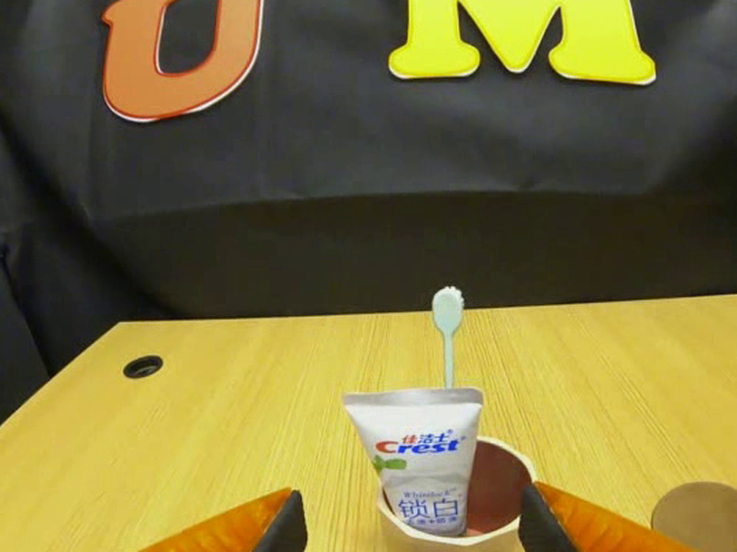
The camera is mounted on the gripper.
Question: How far does the cup at pixel 455,549 lie from the point of view of this shot? Give it in centimeters. Tell me briefly.
Answer: I'd estimate 13.7 centimeters.

Question: How far is it from the spot at pixel 53,204 over to the tabletop at pixel 204,428? Give it in centimeters. Tell me briefly.
Answer: I get 46.6 centimeters.

Question: Can you tell how far the coaster at pixel 708,518 is from the camera? Give it in centimeters. Tell me briefly.
Answer: 18.3 centimeters.

Question: Please tell me the depth of the spot at pixel 587,285 as seen from the camera. Give it in centimeters. Tell me briefly.
Answer: It's 51.7 centimeters away.

Question: Need depth of the tabletop at pixel 204,428 from the camera. Give it in centimeters. Tell me briefly.
Answer: 35.5 centimeters from the camera.

Question: Work out which of the spot at pixel 572,459 and the spot at pixel 389,65 is closer to the camera. Tell me briefly.
Answer: The spot at pixel 572,459, it seems.

